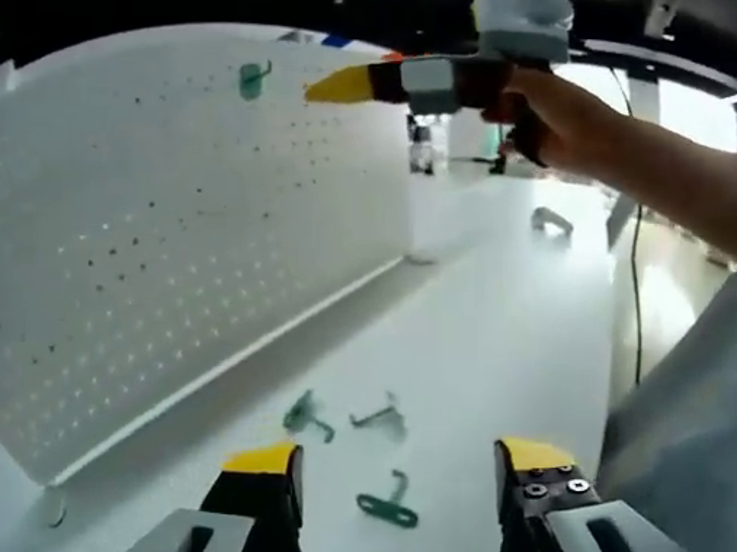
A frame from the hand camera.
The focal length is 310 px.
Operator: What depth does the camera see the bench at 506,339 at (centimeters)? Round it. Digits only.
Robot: 33
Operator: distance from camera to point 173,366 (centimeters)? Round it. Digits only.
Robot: 28
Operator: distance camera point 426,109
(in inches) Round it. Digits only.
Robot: 8
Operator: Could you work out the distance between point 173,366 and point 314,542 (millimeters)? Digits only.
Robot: 232
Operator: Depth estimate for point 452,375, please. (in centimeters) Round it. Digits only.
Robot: 29
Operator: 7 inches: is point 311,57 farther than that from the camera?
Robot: Yes.
